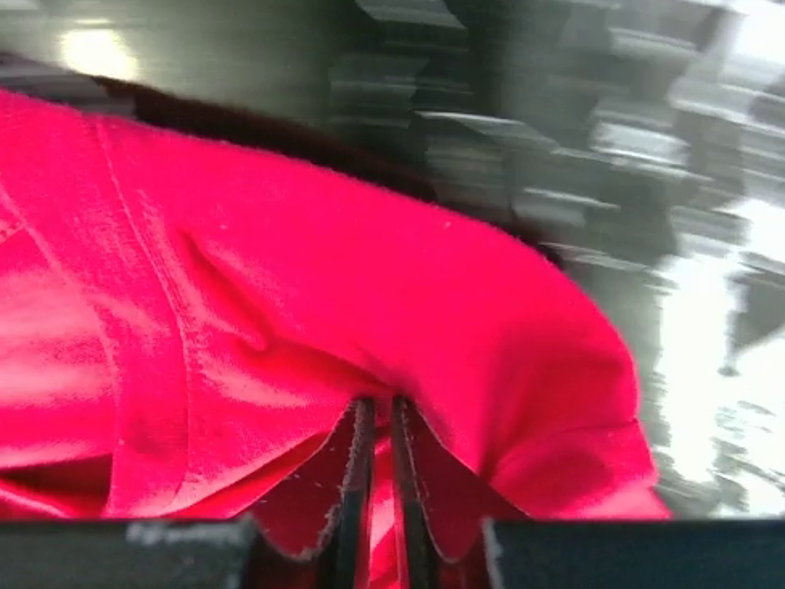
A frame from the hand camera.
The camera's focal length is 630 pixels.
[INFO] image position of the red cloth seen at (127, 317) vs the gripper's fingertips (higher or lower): higher
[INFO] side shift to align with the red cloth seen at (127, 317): left by 48 millimetres
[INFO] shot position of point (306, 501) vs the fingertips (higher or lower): lower
